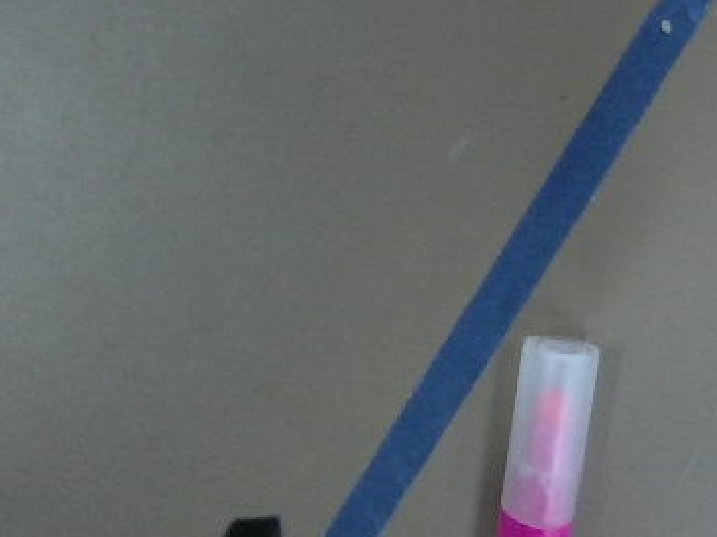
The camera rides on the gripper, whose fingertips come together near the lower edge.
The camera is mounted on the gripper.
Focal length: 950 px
In tool coordinates, the vertical delta from the gripper's pointing axis to the pink pen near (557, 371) is 1.9 centimetres up.
To be level with the pink pen, the gripper must still advance 2.9 centimetres.
